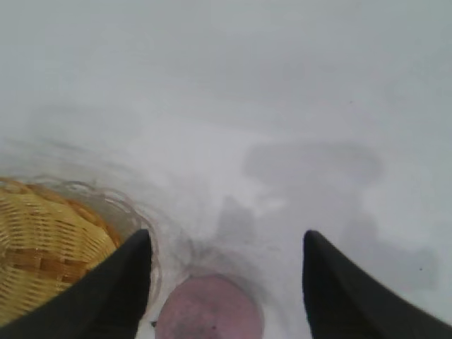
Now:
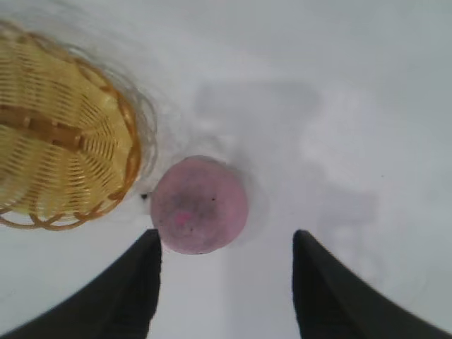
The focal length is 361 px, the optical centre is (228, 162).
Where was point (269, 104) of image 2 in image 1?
[266, 207]
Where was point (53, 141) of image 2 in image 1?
[62, 278]
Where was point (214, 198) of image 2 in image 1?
[215, 326]
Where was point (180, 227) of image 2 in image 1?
out of view
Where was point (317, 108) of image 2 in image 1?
[316, 203]
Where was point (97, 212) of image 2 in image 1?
out of view
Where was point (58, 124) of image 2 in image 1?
[66, 260]
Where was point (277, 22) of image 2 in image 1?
[258, 126]
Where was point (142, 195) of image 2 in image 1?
[152, 323]
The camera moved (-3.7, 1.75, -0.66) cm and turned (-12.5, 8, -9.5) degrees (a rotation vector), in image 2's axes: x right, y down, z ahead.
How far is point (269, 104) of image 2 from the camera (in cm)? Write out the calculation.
Same point in image 1: (266, 207)
Lens distortion: small
Without the rotation = (266, 207) rotated by (12.5, -8, 9.5) degrees = (214, 130)
Shift in x = 214 - 269 = -55 px
Pixels from centre = 214 - 228 = -14 px
Depth = (focal length * move right - pixels from centre * move ahead) / shift = (361 * (-3.7) - (-14) * (-0.66)) / (-55) = (-1335.7 - 9.24) / (-55) = -1344.94 / (-55) = 24.5 cm
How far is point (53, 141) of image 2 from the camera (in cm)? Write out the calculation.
Same point in image 1: (62, 278)
Lens distortion: small
Without the rotation = (62, 278) rotated by (12.5, -8, 9.5) degrees = (-7, 168)
Shift in x = -7 - 53 = -60 px
Pixels from centre = -7 - 228 = -235 px
Depth = (focal length * move right - pixels from centre * move ahead) / shift = (361 * (-3.7) - (-235) * (-0.66)) / (-60) = (-1335.7 - 155.1) / (-60) = -1490.8 / (-60) = 24.8 cm
